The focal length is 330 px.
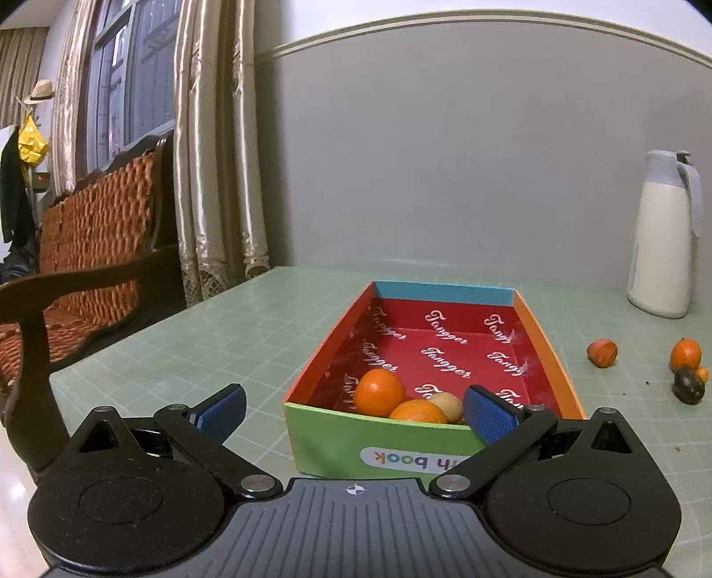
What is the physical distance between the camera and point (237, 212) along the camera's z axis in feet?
2.376

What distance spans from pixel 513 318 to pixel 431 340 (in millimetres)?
97

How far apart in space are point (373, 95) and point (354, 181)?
0.636 feet

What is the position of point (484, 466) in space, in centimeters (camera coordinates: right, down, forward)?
(2.9, 3.6, 6.5)

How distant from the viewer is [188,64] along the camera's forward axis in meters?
0.551

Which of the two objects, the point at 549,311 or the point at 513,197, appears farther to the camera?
the point at 513,197

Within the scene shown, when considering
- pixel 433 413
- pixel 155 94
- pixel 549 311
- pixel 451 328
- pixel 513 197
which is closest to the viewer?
pixel 433 413

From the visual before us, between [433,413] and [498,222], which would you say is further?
[498,222]

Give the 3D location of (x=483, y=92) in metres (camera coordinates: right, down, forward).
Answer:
(0.242, -0.405, 0.497)

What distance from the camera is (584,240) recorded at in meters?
0.505

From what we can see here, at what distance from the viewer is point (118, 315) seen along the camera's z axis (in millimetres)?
799

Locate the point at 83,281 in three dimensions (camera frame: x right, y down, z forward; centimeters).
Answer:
(-55.5, -5.4, 50.9)

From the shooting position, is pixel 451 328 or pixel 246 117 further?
pixel 246 117

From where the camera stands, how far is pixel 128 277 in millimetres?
627

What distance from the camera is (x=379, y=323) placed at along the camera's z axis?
0.396 metres

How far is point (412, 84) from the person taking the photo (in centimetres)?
54.6

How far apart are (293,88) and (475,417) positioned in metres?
0.790

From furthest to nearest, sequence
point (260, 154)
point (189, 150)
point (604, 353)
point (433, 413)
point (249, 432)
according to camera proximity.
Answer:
point (260, 154)
point (189, 150)
point (604, 353)
point (249, 432)
point (433, 413)

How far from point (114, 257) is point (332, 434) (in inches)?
38.36

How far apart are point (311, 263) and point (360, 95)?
40.1cm

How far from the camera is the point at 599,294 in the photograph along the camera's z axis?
0.486 meters

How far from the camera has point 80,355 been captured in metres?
0.555

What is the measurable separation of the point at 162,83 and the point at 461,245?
1519mm
